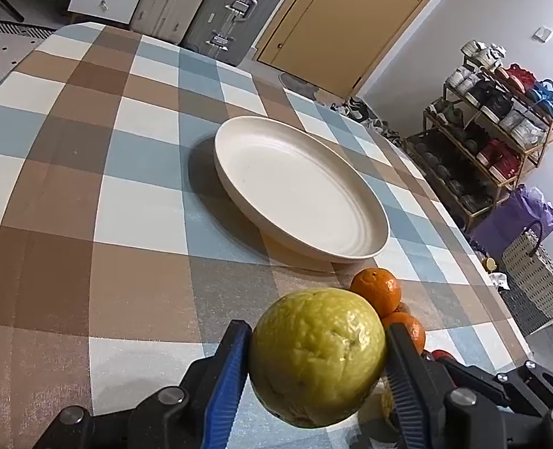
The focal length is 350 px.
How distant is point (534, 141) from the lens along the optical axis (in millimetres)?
1310

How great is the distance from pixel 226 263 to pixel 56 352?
133 millimetres

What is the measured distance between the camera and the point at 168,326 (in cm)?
18.6

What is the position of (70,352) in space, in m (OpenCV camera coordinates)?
(-0.106, 0.062, 0.145)

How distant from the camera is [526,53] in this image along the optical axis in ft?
5.082

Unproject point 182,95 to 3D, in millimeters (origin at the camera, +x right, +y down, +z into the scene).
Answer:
(-114, -153, 386)

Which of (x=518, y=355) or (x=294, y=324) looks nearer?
(x=294, y=324)

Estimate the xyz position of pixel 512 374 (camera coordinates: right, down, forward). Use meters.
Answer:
(0.157, 0.102, 0.180)

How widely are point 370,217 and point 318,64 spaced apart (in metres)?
2.423

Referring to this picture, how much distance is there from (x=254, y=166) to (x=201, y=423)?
292 mm

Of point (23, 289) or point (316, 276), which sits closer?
point (23, 289)

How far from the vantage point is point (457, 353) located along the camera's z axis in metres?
0.306

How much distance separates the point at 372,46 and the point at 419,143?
1.085 metres

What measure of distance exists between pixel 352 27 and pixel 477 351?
2543 millimetres

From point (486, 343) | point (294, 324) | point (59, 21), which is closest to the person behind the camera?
point (294, 324)

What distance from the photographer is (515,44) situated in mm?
1610

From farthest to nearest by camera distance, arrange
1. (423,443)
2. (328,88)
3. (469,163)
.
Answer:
(328,88) > (469,163) > (423,443)

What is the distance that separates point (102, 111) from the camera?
0.948ft

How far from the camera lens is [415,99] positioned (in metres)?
2.284

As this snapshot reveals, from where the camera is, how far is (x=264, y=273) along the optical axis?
256 millimetres

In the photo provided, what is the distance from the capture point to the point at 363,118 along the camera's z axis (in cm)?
238.7

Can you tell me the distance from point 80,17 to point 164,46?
1438 mm

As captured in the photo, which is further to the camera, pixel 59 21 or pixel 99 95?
pixel 59 21
